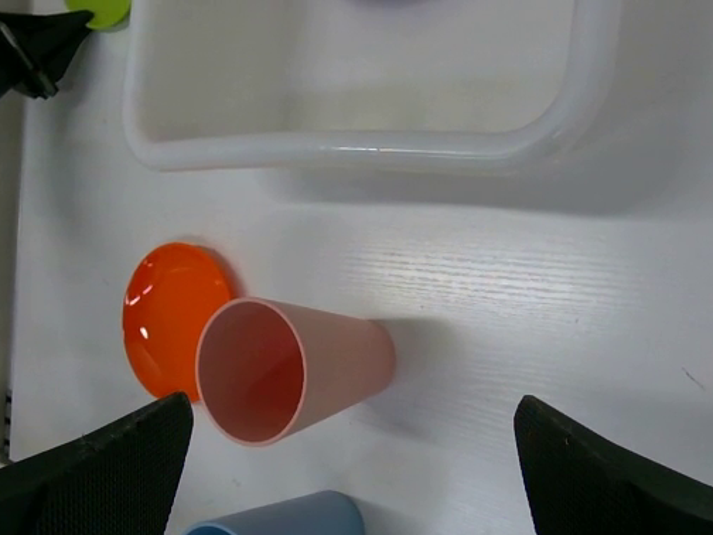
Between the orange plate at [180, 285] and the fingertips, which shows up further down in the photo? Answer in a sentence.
The fingertips are further down in the photo.
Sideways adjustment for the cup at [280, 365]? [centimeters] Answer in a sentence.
The lateral shift required before the jaws line up with the cup at [280, 365] is 6.1 centimeters left.
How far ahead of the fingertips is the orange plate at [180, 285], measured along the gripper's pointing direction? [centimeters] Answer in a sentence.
The forward distance from the fingertips along the gripper's axis to the orange plate at [180, 285] is 29.0 centimeters.
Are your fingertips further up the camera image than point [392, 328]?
No.
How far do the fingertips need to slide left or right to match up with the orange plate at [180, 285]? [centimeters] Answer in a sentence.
I need to move sideways to line up with the orange plate at [180, 285], and the move is 17.8 centimeters left.
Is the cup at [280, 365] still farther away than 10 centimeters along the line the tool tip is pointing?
yes
